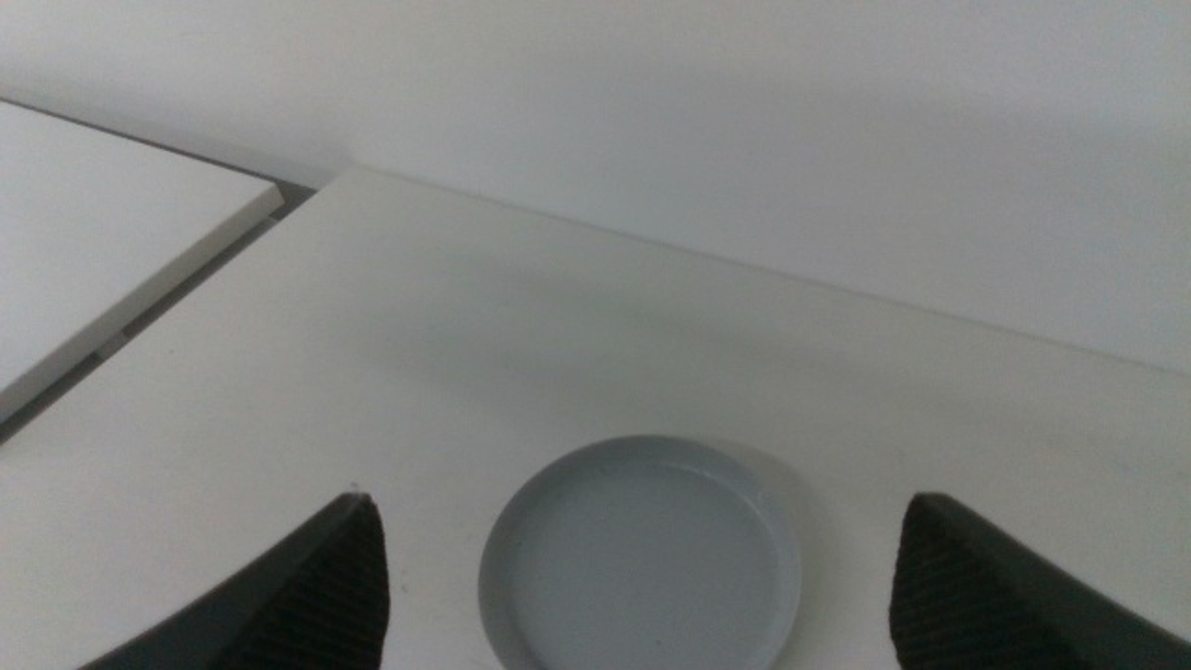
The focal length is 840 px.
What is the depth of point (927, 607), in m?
0.11
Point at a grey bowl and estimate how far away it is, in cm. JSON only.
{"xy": [642, 566], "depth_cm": 51.0}
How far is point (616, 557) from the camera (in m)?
0.52
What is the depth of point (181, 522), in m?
0.58
